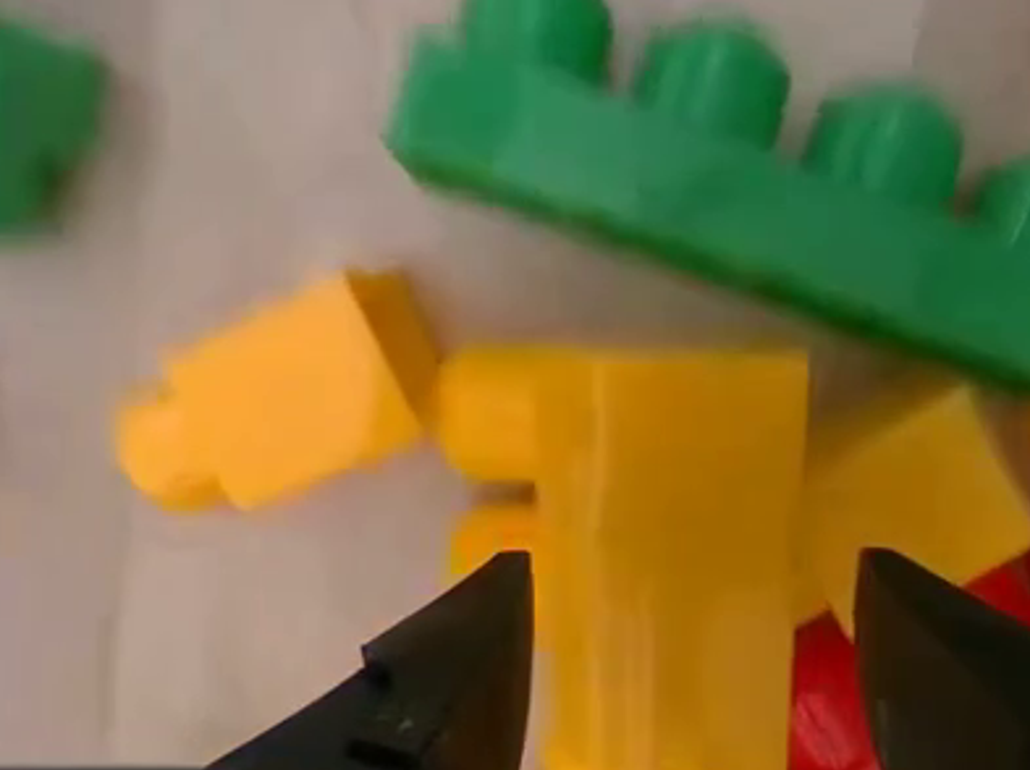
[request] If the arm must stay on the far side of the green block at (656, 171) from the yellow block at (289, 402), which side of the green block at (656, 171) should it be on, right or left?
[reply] right
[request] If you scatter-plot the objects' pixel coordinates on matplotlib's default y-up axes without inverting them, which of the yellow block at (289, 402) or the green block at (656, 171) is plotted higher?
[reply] the yellow block
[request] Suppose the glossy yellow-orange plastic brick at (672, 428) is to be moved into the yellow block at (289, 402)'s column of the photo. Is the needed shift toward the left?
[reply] yes
